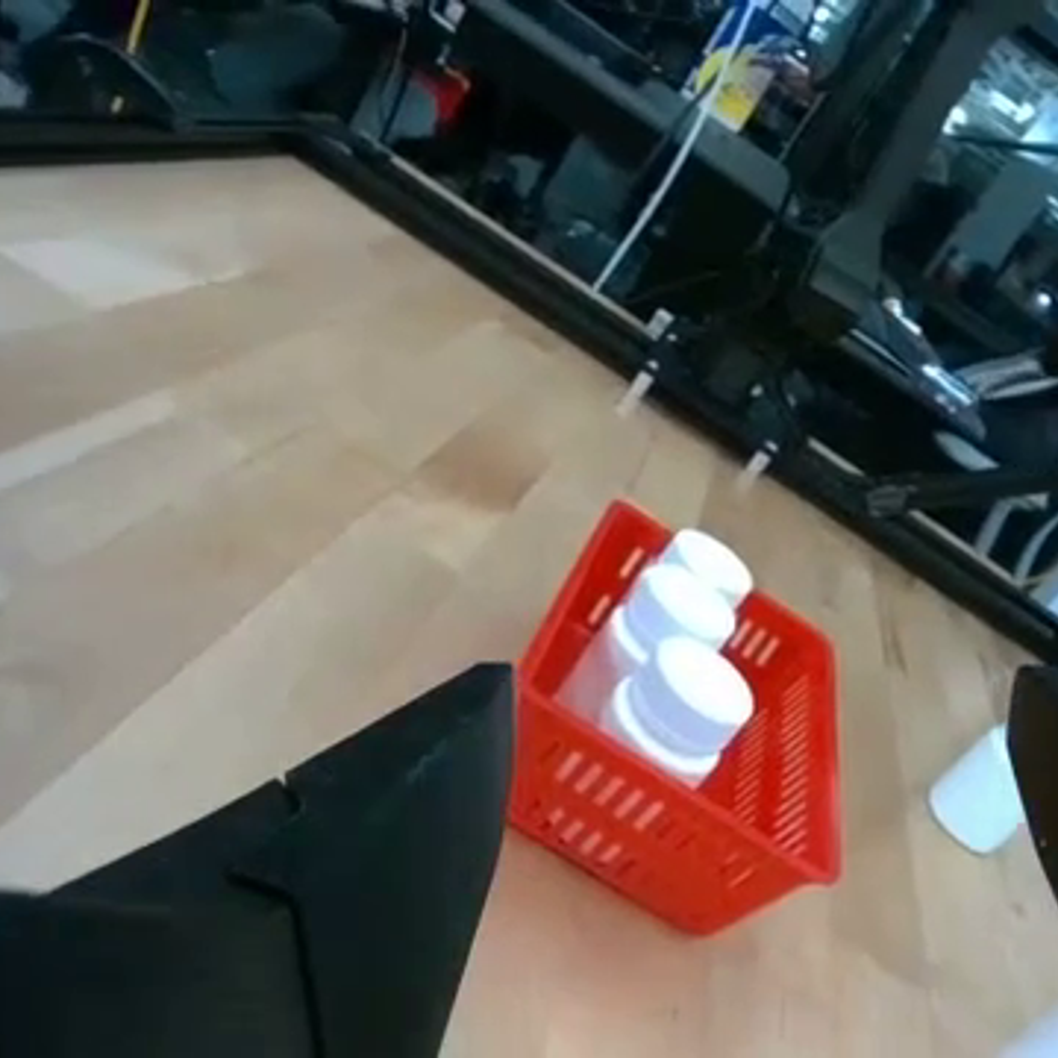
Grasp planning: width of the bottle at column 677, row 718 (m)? 0.036m
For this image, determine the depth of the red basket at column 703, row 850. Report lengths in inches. 11.6in
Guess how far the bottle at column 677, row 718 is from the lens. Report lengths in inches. 11.7in
